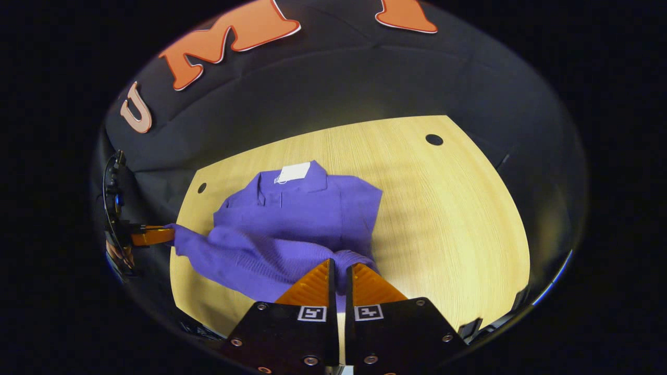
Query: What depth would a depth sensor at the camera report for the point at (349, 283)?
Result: 103 mm from the camera.
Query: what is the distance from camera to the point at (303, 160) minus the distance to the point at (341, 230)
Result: Around 161 mm, I think.
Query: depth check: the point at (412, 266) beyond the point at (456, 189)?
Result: No.
